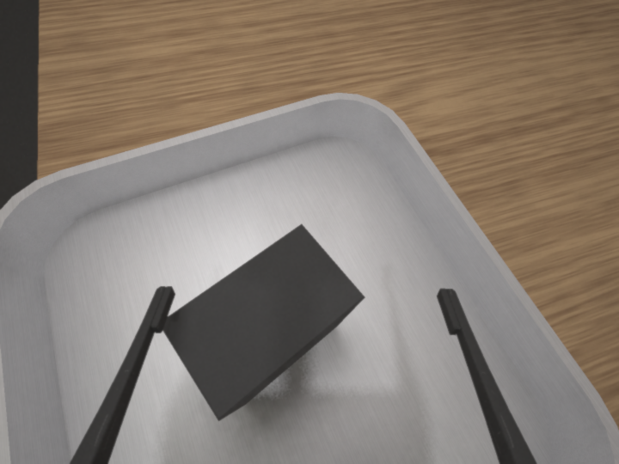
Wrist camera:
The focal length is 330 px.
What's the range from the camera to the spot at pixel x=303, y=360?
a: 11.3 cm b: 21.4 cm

b: 21.4 cm

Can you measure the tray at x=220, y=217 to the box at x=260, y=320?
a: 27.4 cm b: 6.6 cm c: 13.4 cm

c: 13.4 cm

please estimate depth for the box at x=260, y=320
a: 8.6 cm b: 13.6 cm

b: 13.6 cm

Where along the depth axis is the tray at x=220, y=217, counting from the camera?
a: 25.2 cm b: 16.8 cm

a: 25.2 cm

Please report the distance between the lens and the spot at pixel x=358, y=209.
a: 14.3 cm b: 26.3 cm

b: 26.3 cm

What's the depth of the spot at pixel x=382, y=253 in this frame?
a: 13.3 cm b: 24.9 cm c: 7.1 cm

b: 24.9 cm

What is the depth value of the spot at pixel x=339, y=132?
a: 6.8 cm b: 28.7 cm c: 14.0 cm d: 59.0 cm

b: 28.7 cm

